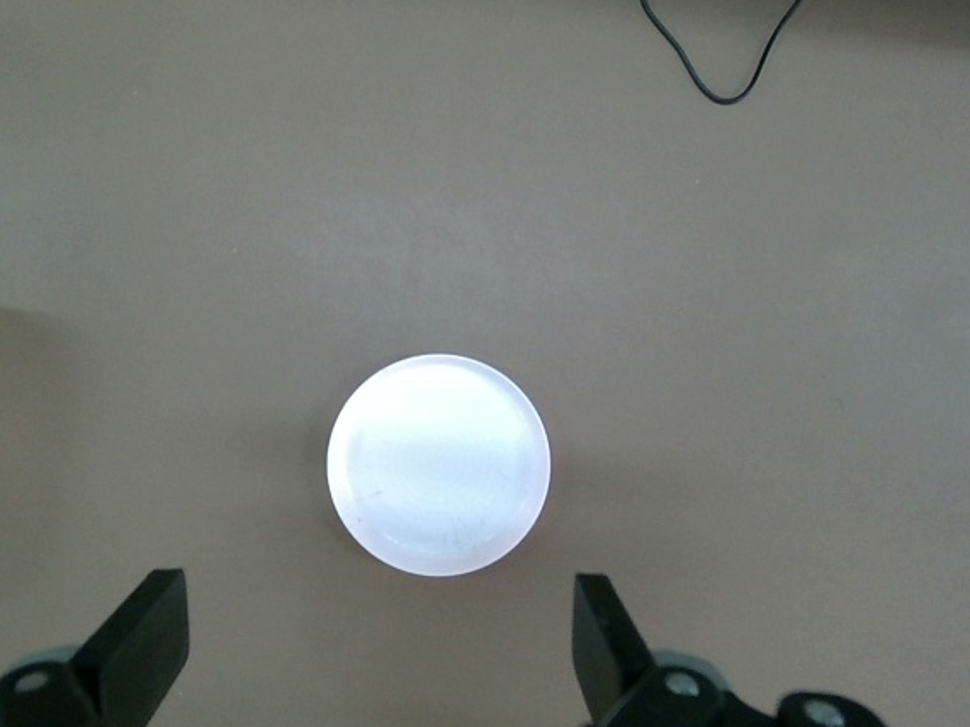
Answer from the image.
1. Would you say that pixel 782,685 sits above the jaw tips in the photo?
No.
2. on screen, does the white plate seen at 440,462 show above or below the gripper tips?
The white plate seen at 440,462 appears above the gripper tips in the frame.
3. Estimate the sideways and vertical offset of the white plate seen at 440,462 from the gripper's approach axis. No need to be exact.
Shift 23 mm to the right and 79 mm down.
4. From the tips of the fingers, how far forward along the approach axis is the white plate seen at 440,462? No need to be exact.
Approx. 383 mm.
